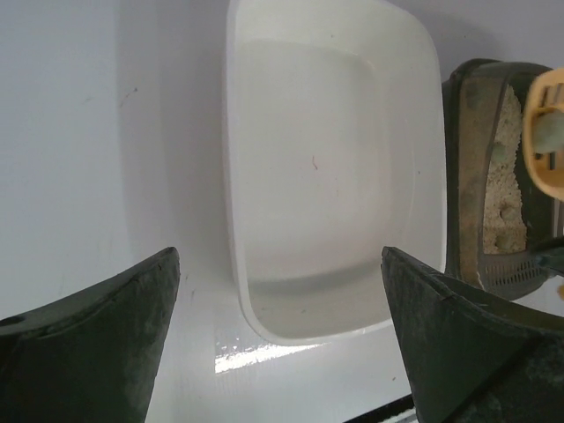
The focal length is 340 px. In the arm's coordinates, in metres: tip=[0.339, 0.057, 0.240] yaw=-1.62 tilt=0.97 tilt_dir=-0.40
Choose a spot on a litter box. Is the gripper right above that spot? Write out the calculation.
Litter box: at (336, 174)
Going straight down, the gripper lands at: (183, 233)
Offset right in the image ≈ 0.190 m
Offset up in the image ≈ 0.069 m
Image right, in the arm's axes = (cos(yaw), sin(yaw)) = (cos(-1.62), sin(-1.62)) = (-0.049, -0.999)
Image up, in the arm's axes = (-sin(yaw), cos(yaw)) = (0.999, -0.049)
Move = offset right × image right + offset up × image up = 0.190 × (-0.049, -0.999) + 0.069 × (0.999, -0.049) = (0.060, -0.193) m
Target = tip + move = (0.339, 0.057) + (0.060, -0.193) = (0.399, -0.136) m
Length of the move = √(0.060² + (-0.193)²) = 0.202 m
Lined up (within 0.02 m)? 0.202 ≥ 0.02, so no
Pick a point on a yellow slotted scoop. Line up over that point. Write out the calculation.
Yellow slotted scoop: at (543, 116)
Going straight down, the gripper lands at: (183, 233)
Offset right in the image ≈ 0.266 m
Offset up in the image ≈ 0.100 m
Image right, in the arm's axes = (cos(yaw), sin(yaw)) = (cos(-1.62), sin(-1.62)) = (-0.049, -0.999)
Image up, in the arm's axes = (-sin(yaw), cos(yaw)) = (0.999, -0.049)
Move = offset right × image right + offset up × image up = 0.266 × (-0.049, -0.999) + 0.100 × (0.999, -0.049) = (0.087, -0.271) m
Target = tip + move = (0.339, 0.057) + (0.087, -0.271) = (0.426, -0.214) m
Length of the move = √(0.087² + (-0.271)²) = 0.285 m
Lined up to begin with (within 0.02 m)? 0.285 ≥ 0.02, so no
